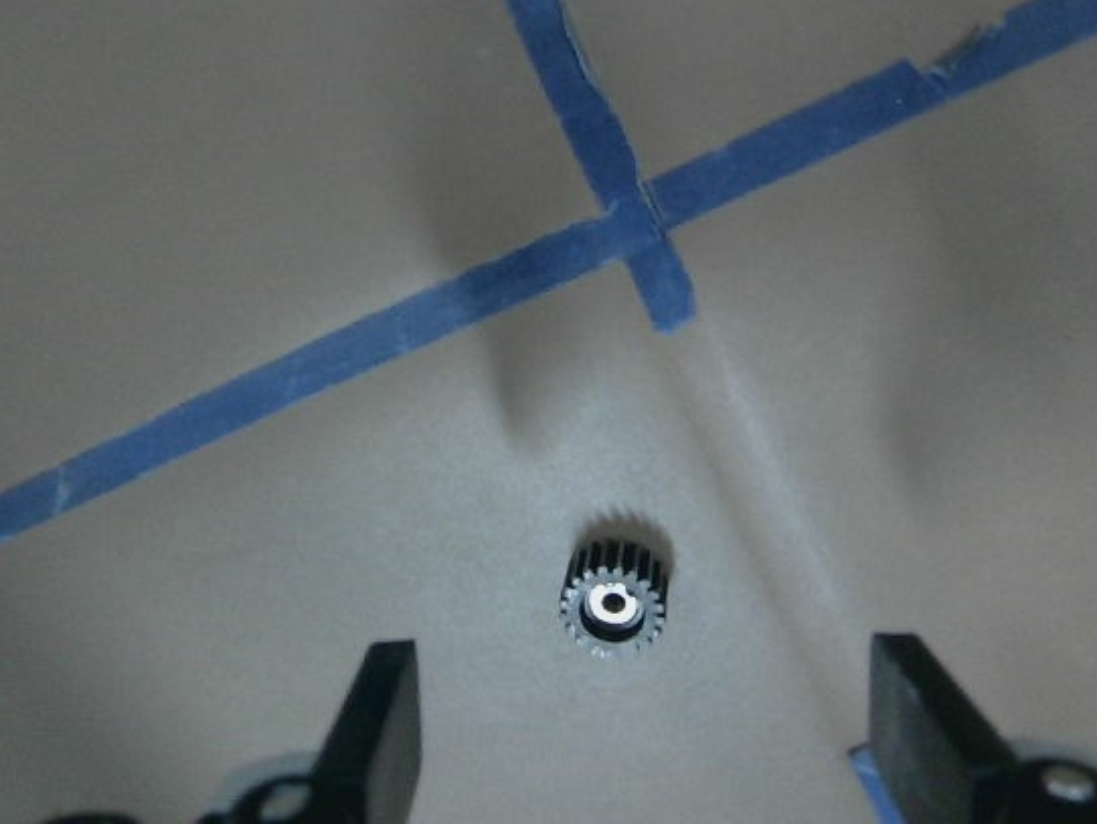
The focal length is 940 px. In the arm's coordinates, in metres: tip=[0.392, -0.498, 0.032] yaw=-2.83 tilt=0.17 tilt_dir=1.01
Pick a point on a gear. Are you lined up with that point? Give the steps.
Gear: at (614, 590)
Spot straight below the gripper: (649, 588)
Gap right in the image ≈ -0.007 m
Gap up in the image ≈ -0.001 m
Image right, in the arm's axes = (cos(yaw), sin(yaw)) = (cos(-2.83), sin(-2.83)) = (-0.952, -0.307)
Image up, in the arm's axes = (-sin(yaw), cos(yaw)) = (0.307, -0.952)
Move = gap right × image right + gap up × image up = -0.007 × (-0.952, -0.307) + (-0.001) × (0.307, -0.952) = (0.006, 0.003) m
Target = tip + move = (0.392, -0.498) + (0.006, 0.003) = (0.398, -0.495) m
Distance to move = √(0.006² + 0.003²) = 0.007 m
Lined up (within 0.02 m)? 0.007 < 0.02, so yes
